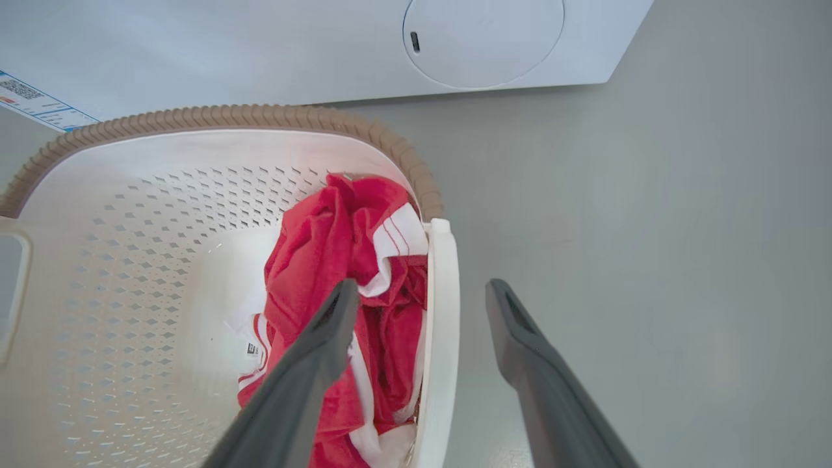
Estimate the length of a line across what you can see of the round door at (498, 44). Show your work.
Real size ≈ 9.9 cm
Opposite edges: (406, 44), (555, 44)
Size in pixels = 555 − 406 = 149 px
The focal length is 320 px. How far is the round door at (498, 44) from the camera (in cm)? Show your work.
Distance = focal length × real size ÷ size in pixels = 320 × 9.9 ÷ 149 = 21.3 cm
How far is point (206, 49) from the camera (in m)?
0.233
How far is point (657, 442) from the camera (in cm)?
22.4
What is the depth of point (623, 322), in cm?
24.3
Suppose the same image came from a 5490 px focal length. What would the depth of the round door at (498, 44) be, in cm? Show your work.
Distance = focal length × real size ÷ size in pixels = 5490 × 9.9 ÷ 149 = 364.8 cm
